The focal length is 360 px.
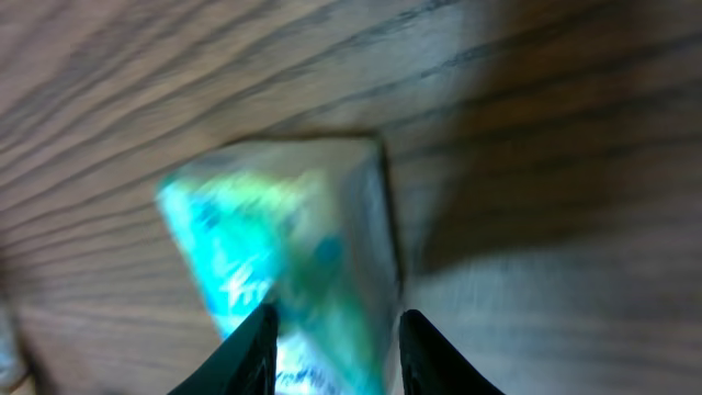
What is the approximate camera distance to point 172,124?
0.110 meters

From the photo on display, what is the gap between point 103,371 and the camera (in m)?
0.213

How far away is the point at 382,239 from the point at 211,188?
0.046 m

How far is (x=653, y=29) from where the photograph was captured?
63 mm

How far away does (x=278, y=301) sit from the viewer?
8.7 cm

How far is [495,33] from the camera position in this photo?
72 millimetres

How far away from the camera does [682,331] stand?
86 mm

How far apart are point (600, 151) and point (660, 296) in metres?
0.041

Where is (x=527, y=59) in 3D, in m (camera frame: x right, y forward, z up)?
(0.036, 0.072, 0.028)

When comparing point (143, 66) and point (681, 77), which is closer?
point (681, 77)

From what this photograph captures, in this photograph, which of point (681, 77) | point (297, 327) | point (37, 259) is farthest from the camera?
point (37, 259)

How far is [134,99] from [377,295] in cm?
9.5

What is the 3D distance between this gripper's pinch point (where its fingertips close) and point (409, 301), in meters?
0.025

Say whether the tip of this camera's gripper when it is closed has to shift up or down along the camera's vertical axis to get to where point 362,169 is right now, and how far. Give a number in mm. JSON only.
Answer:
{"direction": "up", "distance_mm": 41}

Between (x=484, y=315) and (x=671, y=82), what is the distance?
7.0 cm

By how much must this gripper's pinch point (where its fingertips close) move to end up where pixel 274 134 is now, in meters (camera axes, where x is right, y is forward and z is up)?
(-0.020, 0.004, 0.052)

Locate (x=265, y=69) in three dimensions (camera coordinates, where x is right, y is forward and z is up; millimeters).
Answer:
(-21, 91, 33)

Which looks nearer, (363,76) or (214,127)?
(363,76)

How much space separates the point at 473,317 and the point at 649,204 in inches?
2.08

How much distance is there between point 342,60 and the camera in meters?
0.084

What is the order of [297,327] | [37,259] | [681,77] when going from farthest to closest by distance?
[37,259] → [297,327] → [681,77]

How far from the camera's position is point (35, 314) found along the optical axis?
0.207 meters

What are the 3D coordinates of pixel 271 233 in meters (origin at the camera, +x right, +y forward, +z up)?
(-0.017, 0.080, -0.008)

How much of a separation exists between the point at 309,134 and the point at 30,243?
0.553ft

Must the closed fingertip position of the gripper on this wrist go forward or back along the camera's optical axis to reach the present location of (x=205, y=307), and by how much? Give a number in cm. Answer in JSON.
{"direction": "forward", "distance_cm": 5.3}

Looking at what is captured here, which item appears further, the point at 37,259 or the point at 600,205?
the point at 37,259

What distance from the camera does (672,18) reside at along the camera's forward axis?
62mm
